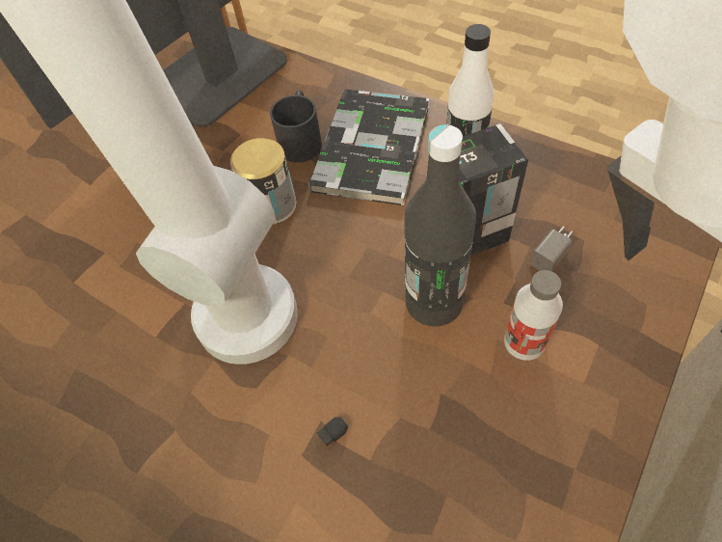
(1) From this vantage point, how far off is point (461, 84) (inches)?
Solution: 30.6 inches
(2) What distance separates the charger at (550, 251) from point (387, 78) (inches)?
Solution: 71.1 inches
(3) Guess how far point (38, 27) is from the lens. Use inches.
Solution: 15.6 inches
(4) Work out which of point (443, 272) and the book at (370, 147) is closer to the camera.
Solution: point (443, 272)
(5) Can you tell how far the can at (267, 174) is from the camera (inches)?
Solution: 31.1 inches
